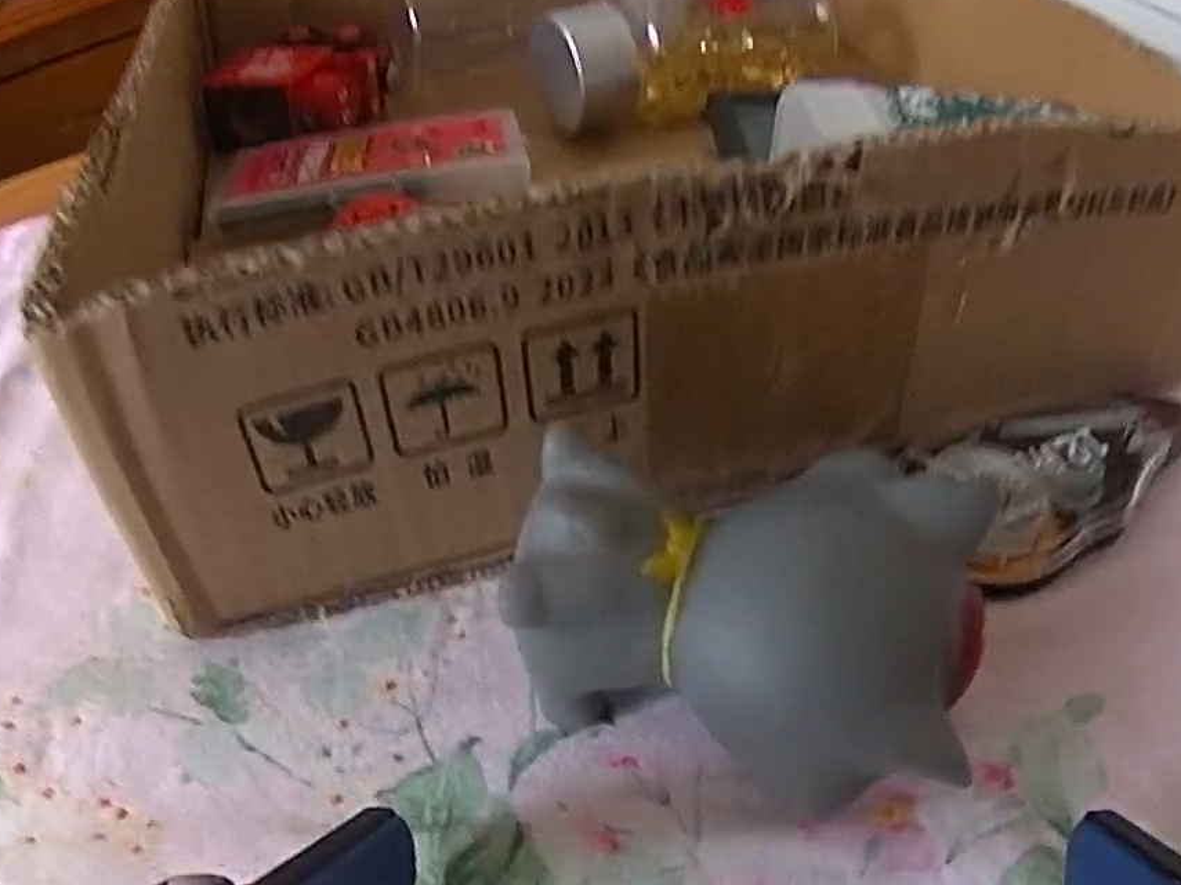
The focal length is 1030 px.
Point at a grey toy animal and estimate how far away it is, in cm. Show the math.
Location: (768, 624)
Edges: (503, 600), (981, 647)
Span in pixels = √((981 − 503)² + (647 − 600)²) = 480 px
True span ≈ 7.3 cm
Distance from the camera = focal length × true span / span in pixels = 1030 × 7.3 / 480 = 15.7 cm
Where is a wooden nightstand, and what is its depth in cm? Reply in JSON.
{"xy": [64, 37], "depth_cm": 73.3}
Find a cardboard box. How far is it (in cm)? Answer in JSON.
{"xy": [893, 327], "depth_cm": 19.1}
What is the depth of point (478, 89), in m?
0.326
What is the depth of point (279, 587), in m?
0.176
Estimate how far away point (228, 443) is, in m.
0.150
